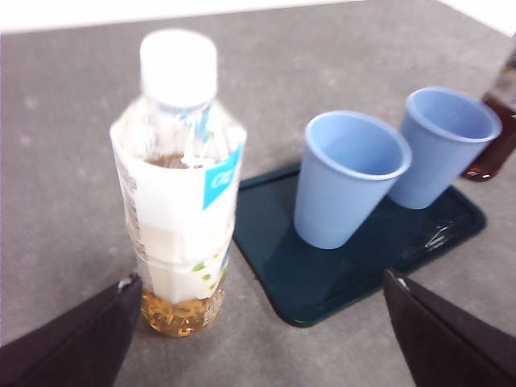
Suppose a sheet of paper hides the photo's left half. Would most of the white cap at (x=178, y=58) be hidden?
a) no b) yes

b

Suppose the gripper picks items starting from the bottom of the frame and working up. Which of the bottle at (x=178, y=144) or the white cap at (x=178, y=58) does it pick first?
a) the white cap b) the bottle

b

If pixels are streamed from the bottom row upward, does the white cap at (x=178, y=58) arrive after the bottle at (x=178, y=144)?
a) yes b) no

a

